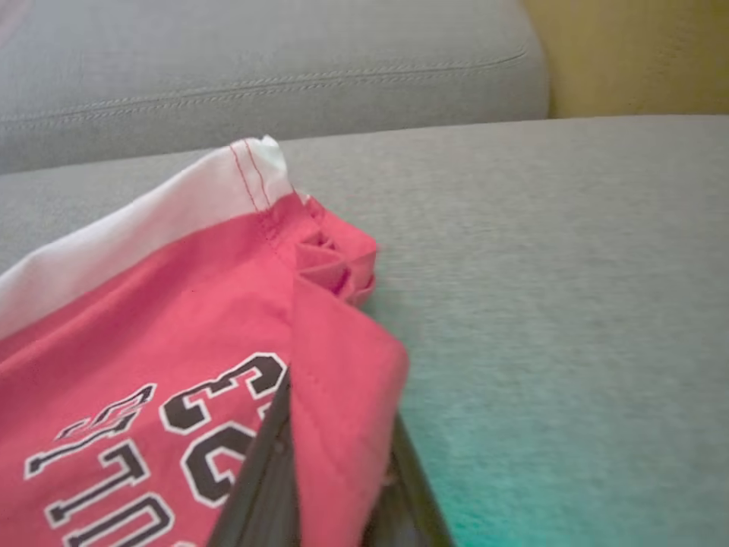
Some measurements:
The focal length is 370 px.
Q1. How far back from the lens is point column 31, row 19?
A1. 357 millimeters

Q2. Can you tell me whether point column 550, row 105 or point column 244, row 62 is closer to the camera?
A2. point column 244, row 62

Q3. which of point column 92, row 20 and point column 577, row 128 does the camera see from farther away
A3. point column 92, row 20

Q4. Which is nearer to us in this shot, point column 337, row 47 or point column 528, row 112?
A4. point column 337, row 47

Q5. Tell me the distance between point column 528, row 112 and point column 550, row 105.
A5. 46 millimeters

